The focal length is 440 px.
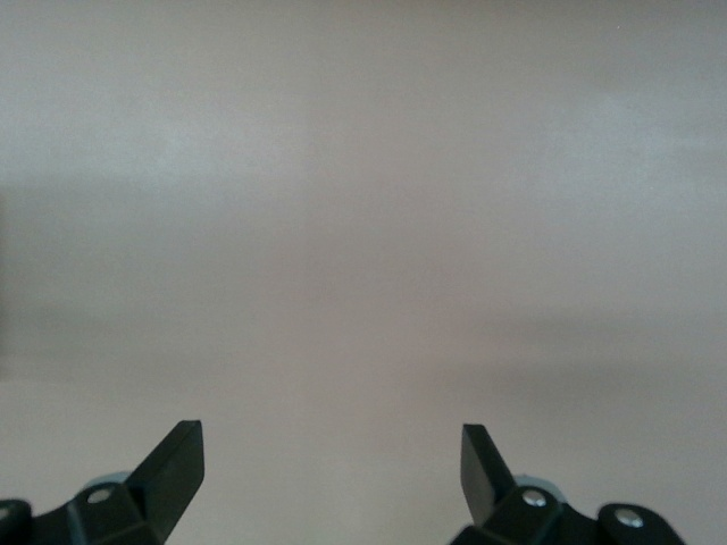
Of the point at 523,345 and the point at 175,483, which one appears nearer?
the point at 175,483

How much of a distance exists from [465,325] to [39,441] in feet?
1.945

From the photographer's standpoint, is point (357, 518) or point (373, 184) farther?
point (357, 518)

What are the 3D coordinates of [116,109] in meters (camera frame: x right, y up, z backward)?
(-0.305, 0.201, -0.532)

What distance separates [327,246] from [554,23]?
0.376 meters

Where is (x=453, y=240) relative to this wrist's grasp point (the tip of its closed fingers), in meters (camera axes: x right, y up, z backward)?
(0.119, 0.102, -0.382)

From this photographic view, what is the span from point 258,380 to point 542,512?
0.517 metres

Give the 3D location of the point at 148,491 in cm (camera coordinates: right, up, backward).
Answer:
(-5.7, -5.6, -11.3)

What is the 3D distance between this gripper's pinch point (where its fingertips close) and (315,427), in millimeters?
446

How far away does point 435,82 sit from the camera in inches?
20.52

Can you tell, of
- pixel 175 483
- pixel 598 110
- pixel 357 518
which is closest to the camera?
pixel 175 483

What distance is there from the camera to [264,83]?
52.5cm

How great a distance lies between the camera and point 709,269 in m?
0.545

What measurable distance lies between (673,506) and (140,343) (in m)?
0.744

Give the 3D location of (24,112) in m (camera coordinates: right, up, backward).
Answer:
(-0.419, 0.198, -0.534)

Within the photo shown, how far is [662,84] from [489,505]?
0.587 meters

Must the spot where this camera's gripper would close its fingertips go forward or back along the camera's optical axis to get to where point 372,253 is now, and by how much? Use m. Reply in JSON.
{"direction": "forward", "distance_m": 0.386}

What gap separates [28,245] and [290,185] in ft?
1.133

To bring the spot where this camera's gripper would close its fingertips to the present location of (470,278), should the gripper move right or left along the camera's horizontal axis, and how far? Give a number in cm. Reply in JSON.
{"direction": "right", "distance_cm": 14.2}

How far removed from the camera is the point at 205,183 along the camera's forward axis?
21.33 inches

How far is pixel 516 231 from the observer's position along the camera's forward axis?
1.782 ft

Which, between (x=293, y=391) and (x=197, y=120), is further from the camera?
(x=293, y=391)

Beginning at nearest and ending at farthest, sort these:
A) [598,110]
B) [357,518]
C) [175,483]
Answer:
[175,483] < [598,110] < [357,518]

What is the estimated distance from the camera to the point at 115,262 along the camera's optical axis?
0.557 meters

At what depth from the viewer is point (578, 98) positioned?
1.708 feet

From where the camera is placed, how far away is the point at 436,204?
21.29 inches

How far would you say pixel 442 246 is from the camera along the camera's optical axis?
0.547 metres
